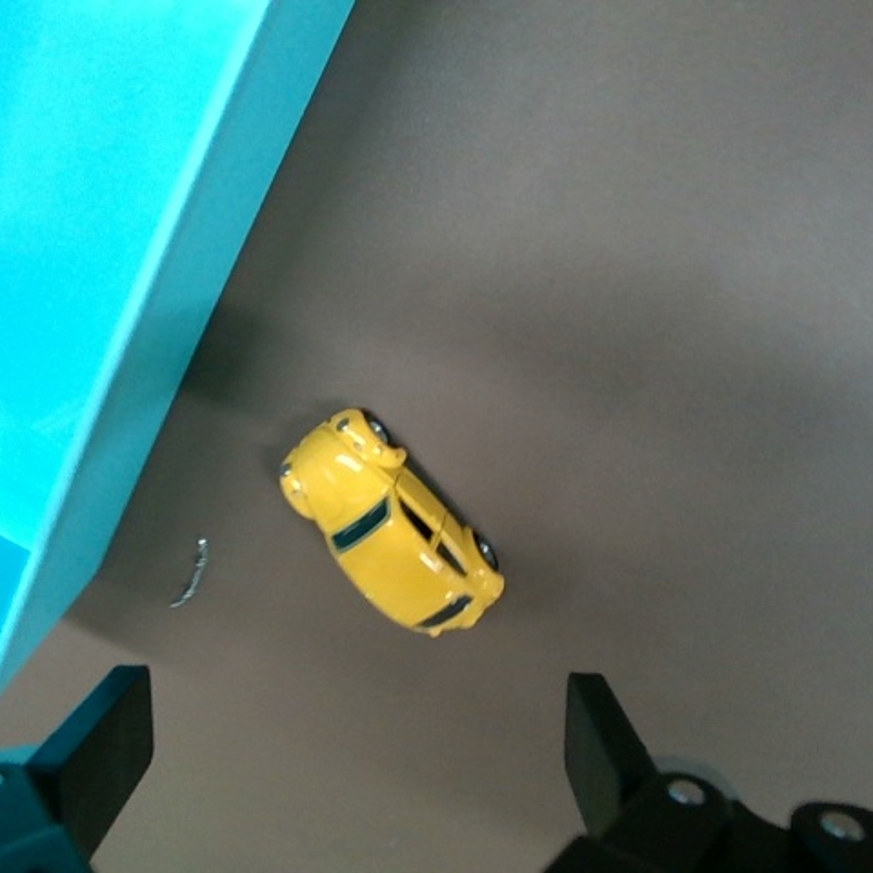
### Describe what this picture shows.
A yellow toy car and a small, curved silvery object lie on a plain grey-brown surface beside a bright blue container, with black gripper fingers at the bottom corners.

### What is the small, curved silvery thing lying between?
the blue bin and the yellow toy car

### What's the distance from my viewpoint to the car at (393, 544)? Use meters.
0.271 metres

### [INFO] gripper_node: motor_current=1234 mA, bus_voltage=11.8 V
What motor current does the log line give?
1234 mA

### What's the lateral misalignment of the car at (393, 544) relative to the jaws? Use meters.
Right 0.006 metres

